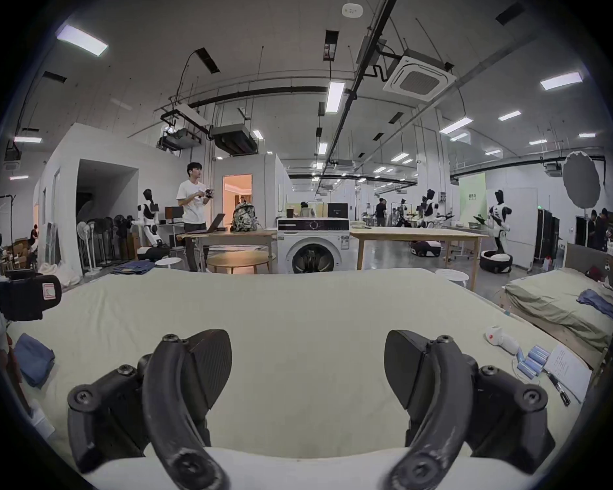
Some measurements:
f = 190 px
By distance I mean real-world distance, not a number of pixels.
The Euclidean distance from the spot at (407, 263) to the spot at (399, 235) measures 8.3 ft.
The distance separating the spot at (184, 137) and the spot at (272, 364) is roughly 20.7 ft.
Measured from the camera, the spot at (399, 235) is 4.9 ft away.
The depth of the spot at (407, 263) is 11.8 ft.
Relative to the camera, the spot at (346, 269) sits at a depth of 5.1 ft.
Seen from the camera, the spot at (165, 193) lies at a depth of 14.6 ft.
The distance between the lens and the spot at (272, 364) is 1.2 ft.
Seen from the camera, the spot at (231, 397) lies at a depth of 0.8 ft.
